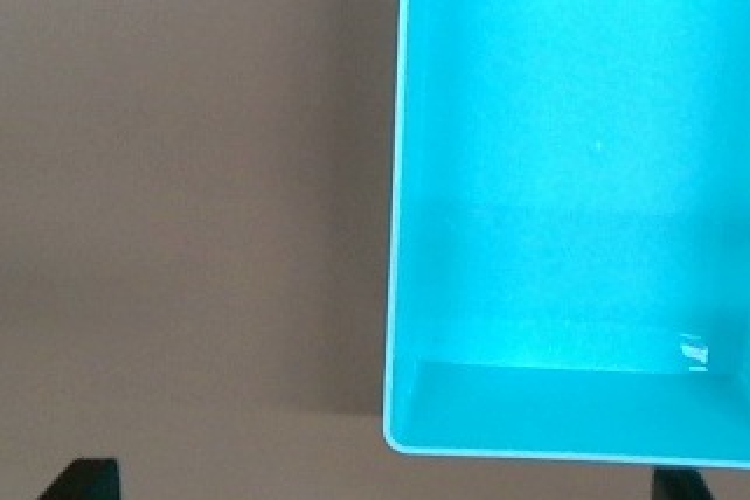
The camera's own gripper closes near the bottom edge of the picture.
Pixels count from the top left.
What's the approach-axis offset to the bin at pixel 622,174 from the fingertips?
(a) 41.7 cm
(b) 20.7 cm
(a) 41.7 cm
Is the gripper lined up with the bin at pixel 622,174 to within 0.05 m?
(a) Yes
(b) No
(b) No
